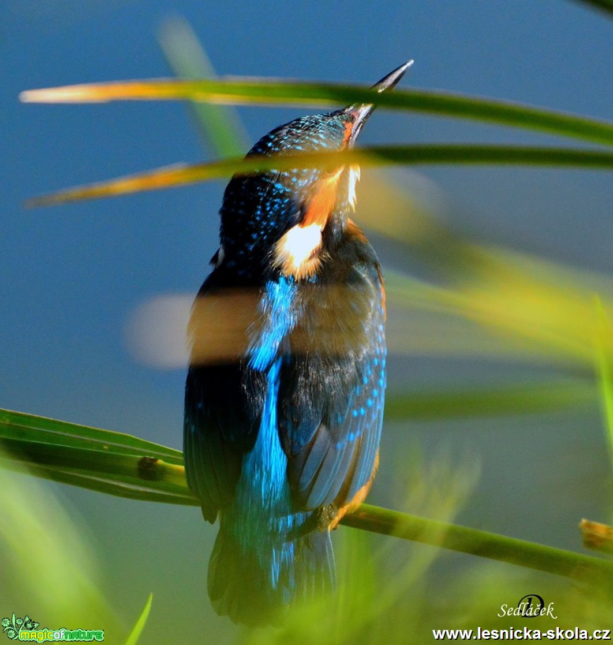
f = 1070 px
Side to side, the width of the kingfisher is about 5.3 cm.
The camera sees the kingfisher at a depth of 28.5 cm.
